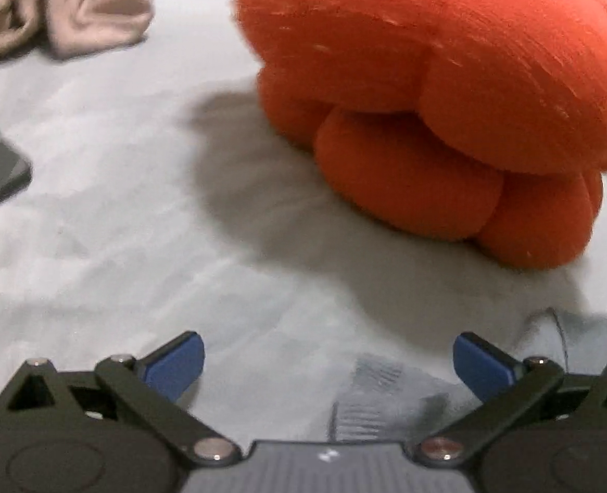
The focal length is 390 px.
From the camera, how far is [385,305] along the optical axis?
192 mm

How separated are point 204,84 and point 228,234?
193 millimetres

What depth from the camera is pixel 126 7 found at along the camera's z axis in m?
0.363

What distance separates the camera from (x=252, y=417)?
13.3cm

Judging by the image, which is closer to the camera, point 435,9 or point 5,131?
point 435,9

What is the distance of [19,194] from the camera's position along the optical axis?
0.173 m

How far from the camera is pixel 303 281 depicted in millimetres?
189

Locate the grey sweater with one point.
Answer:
[384, 397]

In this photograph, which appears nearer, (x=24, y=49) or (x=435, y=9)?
(x=435, y=9)

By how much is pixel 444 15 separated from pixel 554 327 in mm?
190

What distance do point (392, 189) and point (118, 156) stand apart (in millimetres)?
168

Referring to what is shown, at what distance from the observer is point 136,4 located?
36.8cm

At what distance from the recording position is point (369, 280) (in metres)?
0.203

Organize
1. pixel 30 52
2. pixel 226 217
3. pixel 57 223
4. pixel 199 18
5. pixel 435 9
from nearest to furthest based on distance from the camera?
1. pixel 435 9
2. pixel 57 223
3. pixel 226 217
4. pixel 30 52
5. pixel 199 18

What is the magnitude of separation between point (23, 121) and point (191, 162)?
14.2 cm

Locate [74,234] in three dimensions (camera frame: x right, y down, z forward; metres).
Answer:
(-0.112, -0.006, 0.168)

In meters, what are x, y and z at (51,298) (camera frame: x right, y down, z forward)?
(-0.107, 0.022, 0.141)

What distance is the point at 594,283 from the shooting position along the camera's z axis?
0.882 feet
